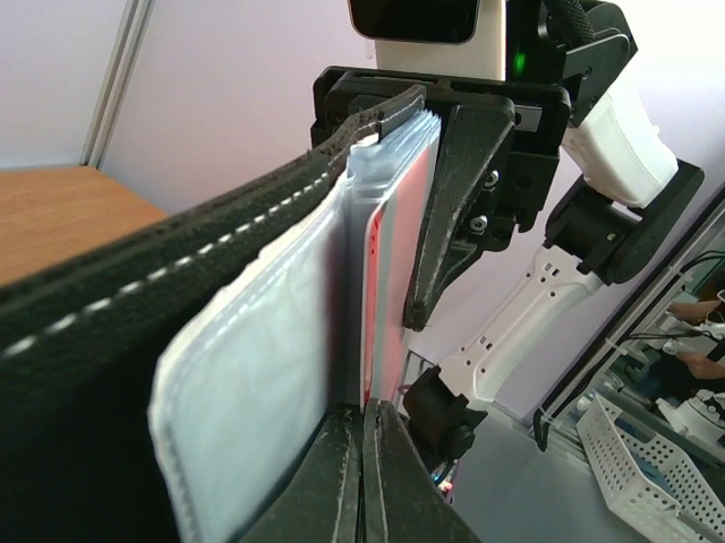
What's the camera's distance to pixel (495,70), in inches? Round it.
7 in or so.

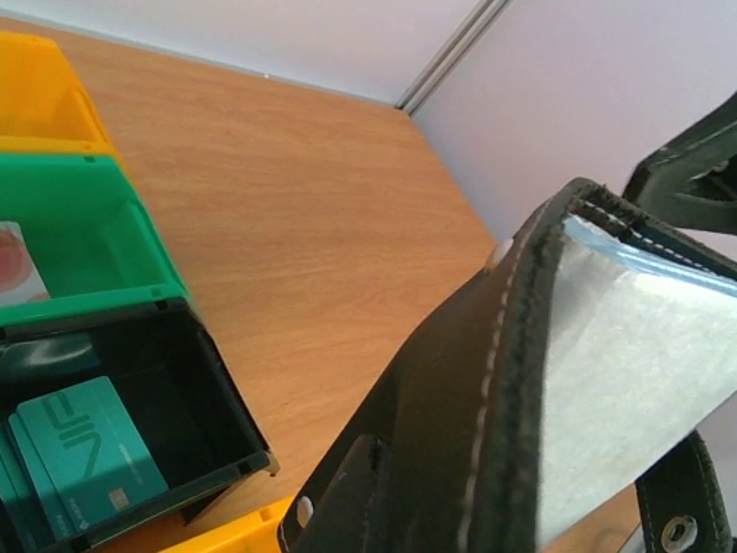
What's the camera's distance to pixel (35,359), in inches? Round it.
13 in or so.

